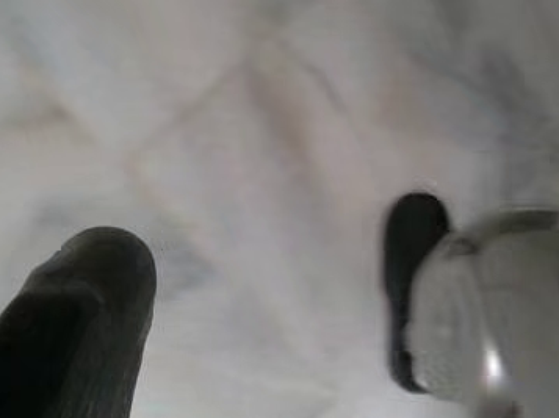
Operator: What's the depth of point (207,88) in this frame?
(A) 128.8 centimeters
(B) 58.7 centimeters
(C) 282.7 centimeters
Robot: B
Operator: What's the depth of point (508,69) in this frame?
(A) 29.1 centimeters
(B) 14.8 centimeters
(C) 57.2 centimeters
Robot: C
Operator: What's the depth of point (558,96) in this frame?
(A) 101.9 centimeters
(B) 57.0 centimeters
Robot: B
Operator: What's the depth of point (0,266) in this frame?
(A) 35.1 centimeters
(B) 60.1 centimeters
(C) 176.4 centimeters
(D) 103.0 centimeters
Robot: B
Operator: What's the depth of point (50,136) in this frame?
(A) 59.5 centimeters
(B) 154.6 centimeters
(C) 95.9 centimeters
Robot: A
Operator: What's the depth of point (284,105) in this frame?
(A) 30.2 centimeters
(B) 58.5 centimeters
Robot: B
